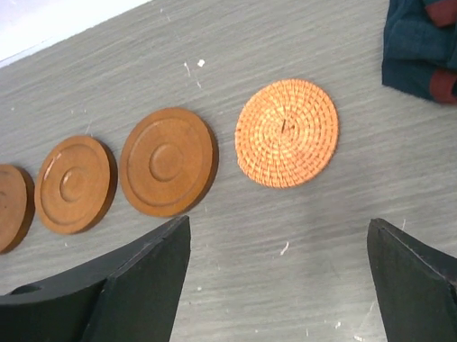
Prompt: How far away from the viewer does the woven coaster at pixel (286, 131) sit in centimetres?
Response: 31.1

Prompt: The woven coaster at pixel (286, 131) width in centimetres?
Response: 9.5

